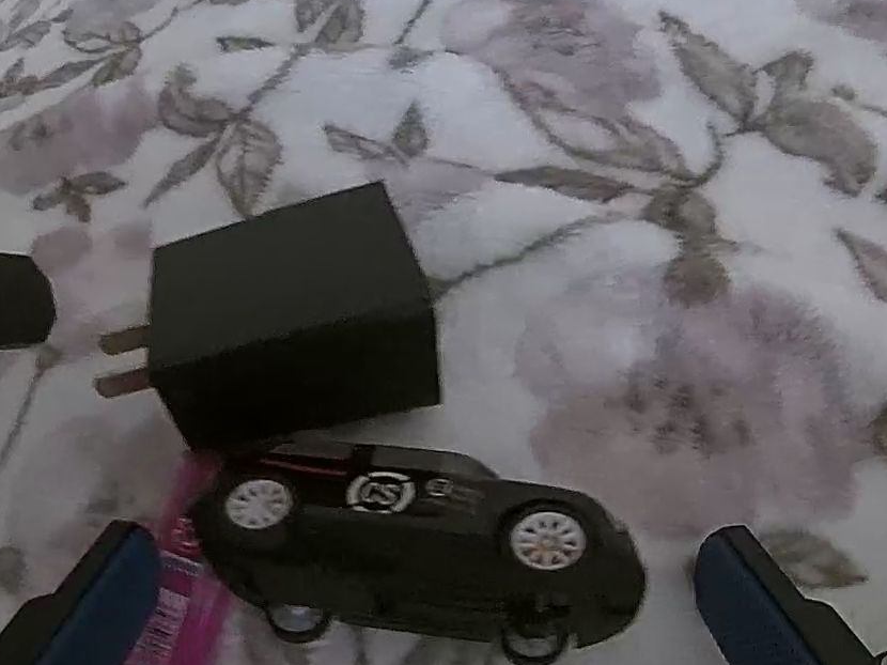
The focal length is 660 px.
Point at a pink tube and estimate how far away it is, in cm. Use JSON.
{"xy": [171, 635], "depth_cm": 10.6}
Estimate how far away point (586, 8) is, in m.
0.183
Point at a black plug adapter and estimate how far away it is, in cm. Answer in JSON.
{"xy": [292, 314], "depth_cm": 10.7}
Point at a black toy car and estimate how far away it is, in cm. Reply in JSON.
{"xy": [425, 540], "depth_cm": 9.4}
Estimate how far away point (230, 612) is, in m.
0.116
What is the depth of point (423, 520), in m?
0.096
